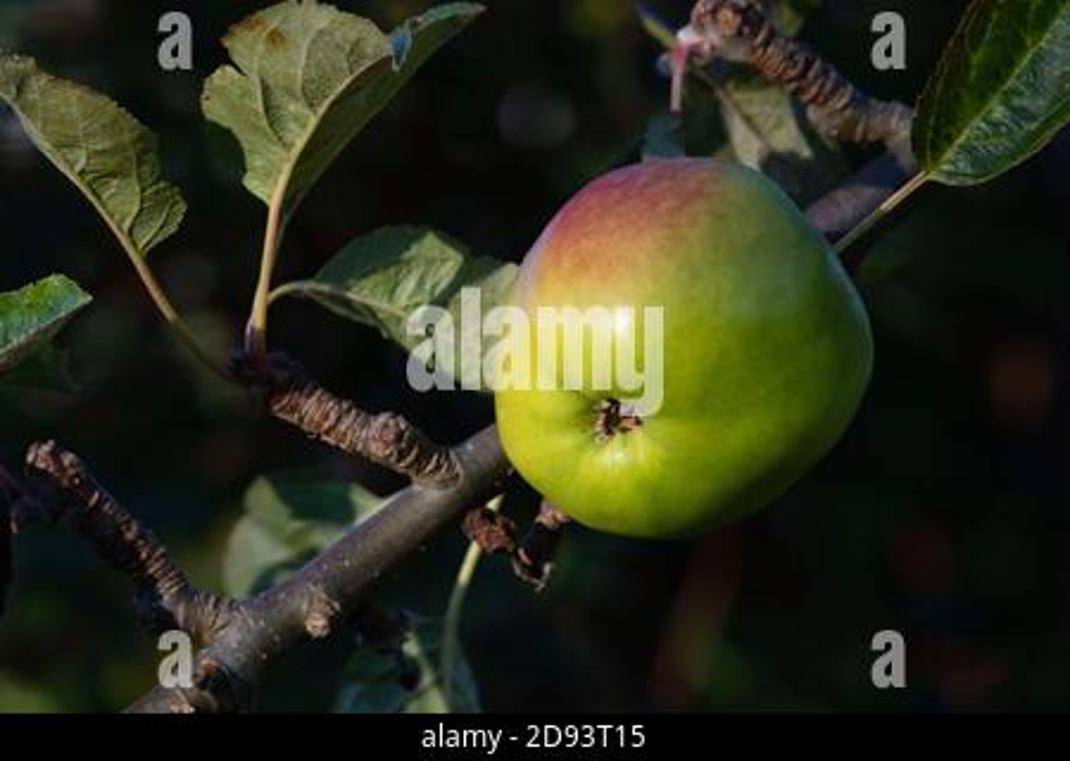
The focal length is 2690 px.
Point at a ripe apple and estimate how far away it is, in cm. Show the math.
Pixel: (714, 350)
Opposite edges: (628, 531), (752, 174)
Apparent span = √((752 - 628)² + (531 - 174)²) = 378 px
Physical span ≈ 7.2 cm
Distance from the camera = focal length × physical span / apparent span = 2690 × 7.2 / 378 = 51.2 cm
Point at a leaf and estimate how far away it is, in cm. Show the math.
Pixel: (407, 284)
Opposite edges: (284, 286), (507, 291)
Apparent span = √((507 - 284)² + (291 - 286)²) = 223 px
Physical span ≈ 4.8 cm
Distance from the camera = focal length × physical span / apparent span = 2690 × 4.8 / 223 = 57.9 cm
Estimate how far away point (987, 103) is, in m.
0.541
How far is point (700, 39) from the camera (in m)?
0.632
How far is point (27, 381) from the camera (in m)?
0.580
